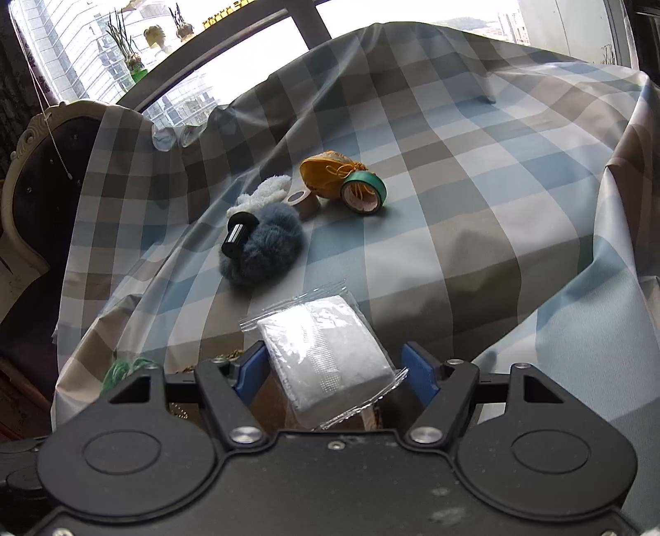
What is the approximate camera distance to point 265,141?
589mm

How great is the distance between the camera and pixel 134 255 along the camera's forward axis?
23.02 inches

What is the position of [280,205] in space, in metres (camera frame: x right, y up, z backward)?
(-0.061, 0.073, -0.325)

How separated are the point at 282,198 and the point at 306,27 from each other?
0.539 meters

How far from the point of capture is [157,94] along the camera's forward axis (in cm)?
75.4

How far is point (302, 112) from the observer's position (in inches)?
21.97

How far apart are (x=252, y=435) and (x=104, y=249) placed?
0.702m

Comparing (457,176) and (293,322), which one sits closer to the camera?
(293,322)

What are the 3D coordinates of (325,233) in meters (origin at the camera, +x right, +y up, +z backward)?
(-0.013, 0.042, -0.333)

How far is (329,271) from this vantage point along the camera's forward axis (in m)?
0.284

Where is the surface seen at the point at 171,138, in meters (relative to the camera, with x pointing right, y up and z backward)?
(-0.406, 0.329, -0.625)

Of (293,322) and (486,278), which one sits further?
(486,278)

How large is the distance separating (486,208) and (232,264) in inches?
10.06

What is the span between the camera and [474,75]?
1.443 ft

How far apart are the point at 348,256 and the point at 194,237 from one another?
12.34 inches

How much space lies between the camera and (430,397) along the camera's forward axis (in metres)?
0.103

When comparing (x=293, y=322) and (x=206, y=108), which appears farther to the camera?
(x=206, y=108)

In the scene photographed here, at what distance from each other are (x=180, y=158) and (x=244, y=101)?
19.8 centimetres

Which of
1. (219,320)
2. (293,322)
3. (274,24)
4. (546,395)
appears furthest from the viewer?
(274,24)

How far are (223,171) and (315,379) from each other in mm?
620

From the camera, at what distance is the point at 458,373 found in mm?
94

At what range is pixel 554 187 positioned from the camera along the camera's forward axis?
9.05 inches

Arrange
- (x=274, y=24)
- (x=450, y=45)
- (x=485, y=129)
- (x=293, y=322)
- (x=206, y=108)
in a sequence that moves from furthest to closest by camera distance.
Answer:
(x=206, y=108) > (x=274, y=24) > (x=450, y=45) > (x=485, y=129) > (x=293, y=322)
